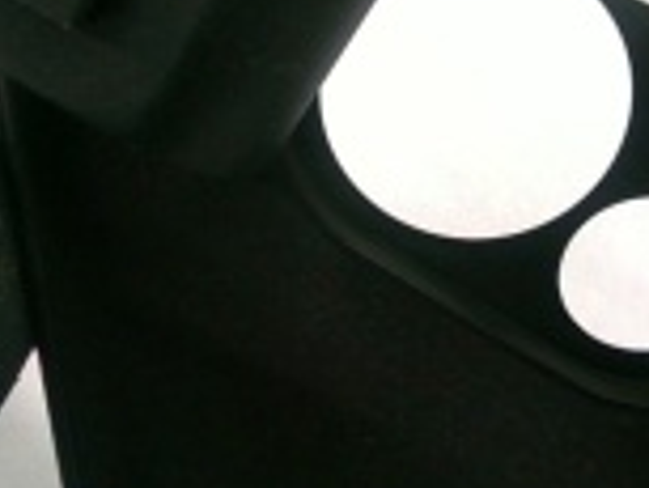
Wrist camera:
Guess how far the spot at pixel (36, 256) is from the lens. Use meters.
0.093
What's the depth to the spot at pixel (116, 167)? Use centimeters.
8.7
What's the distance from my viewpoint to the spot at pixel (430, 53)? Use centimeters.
27.6
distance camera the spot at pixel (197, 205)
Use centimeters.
8.8
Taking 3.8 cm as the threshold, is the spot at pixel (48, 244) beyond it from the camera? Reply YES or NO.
YES
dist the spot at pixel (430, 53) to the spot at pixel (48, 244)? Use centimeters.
20.2
